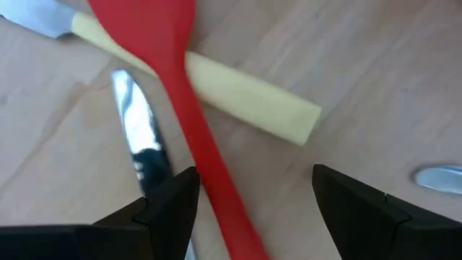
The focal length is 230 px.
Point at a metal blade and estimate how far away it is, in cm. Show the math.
Position in the image: (137, 137)
Opposite edges: (124, 135), (157, 126)
Span in the image = √((157 − 124)² + (135 − 126)²) = 34 px
True span ≈ 1.6 cm
Depth = focal length × true span ÷ span in the image = 230 × 1.6 ÷ 34 = 10.8 cm
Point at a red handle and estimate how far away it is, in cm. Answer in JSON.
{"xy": [216, 195], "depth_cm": 11.1}
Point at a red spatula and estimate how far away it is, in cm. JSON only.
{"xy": [183, 108], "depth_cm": 10.5}
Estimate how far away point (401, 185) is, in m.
0.11
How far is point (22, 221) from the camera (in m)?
0.12
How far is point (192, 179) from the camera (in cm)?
9.1
